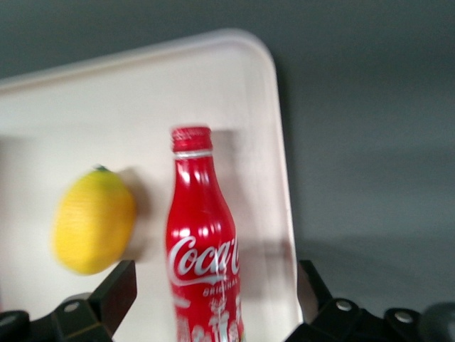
**Tell me the gap between the fingertips and the lemon. Measure in mm. Leave out the unit.**
107

**Project the fingertip-to-bottle vector onto the approach axis: how long is it, in mm? Leave out the unit.**
24

**Left of the end effector or right of it, where's the cream-beige rectangular tray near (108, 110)?**
left

